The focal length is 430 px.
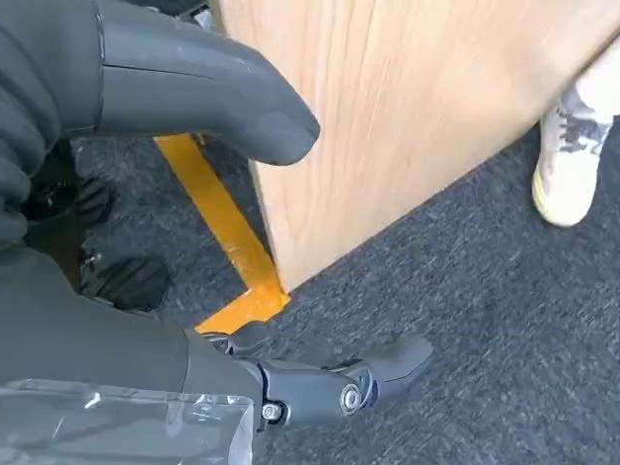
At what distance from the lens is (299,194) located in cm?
40.4

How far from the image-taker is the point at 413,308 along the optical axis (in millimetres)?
740

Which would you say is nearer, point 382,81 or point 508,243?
point 382,81

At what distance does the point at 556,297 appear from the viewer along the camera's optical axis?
74.8cm

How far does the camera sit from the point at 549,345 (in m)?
0.720

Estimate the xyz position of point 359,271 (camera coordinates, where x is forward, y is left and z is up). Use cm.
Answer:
(76.1, -8.9, -7.0)

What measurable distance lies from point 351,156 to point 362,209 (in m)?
0.187

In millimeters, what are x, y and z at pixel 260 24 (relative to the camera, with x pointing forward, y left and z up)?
(201, 23, 98)

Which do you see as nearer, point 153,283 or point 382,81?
point 382,81

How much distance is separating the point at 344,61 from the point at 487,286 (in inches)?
23.80

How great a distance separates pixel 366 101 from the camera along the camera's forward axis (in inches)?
12.86

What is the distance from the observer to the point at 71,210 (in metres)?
0.410

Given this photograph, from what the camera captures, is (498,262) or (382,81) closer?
(382,81)

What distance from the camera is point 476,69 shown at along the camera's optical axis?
0.406 metres

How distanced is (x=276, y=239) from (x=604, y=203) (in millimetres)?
700

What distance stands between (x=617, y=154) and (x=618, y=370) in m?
0.431

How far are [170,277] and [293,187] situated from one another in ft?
1.531

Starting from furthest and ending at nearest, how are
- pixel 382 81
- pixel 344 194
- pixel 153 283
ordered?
pixel 153 283 → pixel 344 194 → pixel 382 81

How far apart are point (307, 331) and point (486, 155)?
1.506 ft

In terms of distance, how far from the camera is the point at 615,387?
69.9 cm

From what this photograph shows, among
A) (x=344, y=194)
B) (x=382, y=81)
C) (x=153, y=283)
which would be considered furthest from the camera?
(x=153, y=283)

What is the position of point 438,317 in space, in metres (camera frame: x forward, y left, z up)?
(0.735, -0.224, -0.148)

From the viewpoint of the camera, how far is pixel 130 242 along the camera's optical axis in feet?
2.568
